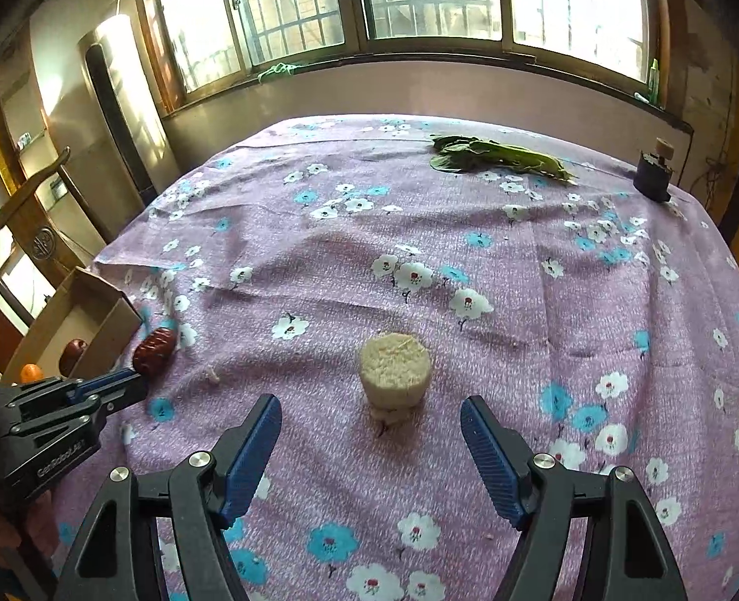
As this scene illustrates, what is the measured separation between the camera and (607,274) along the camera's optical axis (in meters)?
0.195

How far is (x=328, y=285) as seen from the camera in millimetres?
220

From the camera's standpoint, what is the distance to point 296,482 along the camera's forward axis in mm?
132

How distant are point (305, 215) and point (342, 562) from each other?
289 mm

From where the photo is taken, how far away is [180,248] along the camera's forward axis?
302 millimetres

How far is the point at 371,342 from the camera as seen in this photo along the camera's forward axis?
0.148 m

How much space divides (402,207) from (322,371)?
0.594 ft

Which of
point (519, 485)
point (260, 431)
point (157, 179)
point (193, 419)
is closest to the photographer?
point (519, 485)

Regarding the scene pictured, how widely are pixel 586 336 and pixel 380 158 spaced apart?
0.324m

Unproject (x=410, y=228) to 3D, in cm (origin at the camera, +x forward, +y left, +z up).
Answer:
(25.3, -3.5, 6.2)

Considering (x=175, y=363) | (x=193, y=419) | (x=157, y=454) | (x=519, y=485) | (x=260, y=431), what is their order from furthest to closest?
(x=175, y=363), (x=193, y=419), (x=157, y=454), (x=260, y=431), (x=519, y=485)

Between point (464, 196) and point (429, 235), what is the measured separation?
0.078 metres

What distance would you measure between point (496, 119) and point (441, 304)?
1057mm

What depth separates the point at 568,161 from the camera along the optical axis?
334 mm

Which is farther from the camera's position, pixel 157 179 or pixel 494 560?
pixel 157 179

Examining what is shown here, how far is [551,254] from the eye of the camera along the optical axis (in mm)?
214

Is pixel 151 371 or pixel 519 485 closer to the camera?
pixel 519 485

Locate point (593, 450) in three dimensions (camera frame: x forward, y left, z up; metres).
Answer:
(0.106, -0.113, -0.073)

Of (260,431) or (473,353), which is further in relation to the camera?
(473,353)

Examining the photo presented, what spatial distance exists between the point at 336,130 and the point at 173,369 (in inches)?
18.45

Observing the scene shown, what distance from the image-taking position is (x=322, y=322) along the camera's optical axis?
0.196 m

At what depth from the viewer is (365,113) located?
3.584ft

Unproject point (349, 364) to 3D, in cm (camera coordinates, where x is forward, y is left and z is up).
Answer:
(17.3, 1.2, -3.7)
